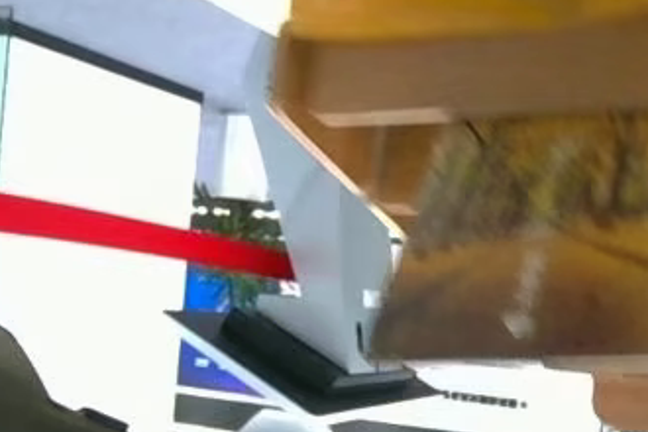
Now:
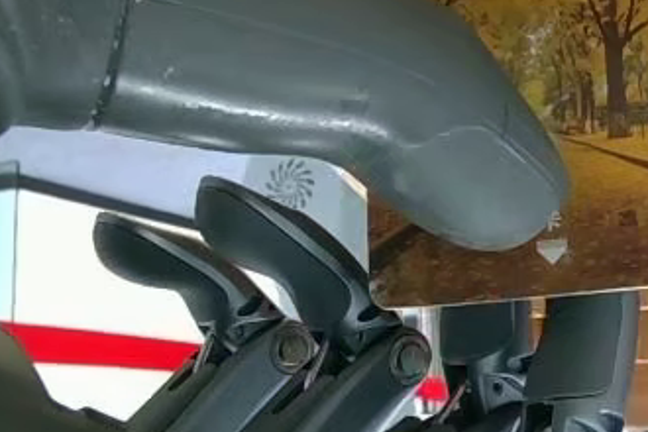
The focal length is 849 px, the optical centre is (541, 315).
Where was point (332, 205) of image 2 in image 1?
hidden
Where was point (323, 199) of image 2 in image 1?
hidden
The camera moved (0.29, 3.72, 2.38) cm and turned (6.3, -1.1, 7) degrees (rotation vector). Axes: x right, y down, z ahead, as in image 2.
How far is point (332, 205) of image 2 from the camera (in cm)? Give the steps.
Same point in image 1: hidden, so can't triangulate
Depth: about 143.4 cm
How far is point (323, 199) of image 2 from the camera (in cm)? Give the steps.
Same point in image 1: hidden, so can't triangulate
Depth: about 144.0 cm
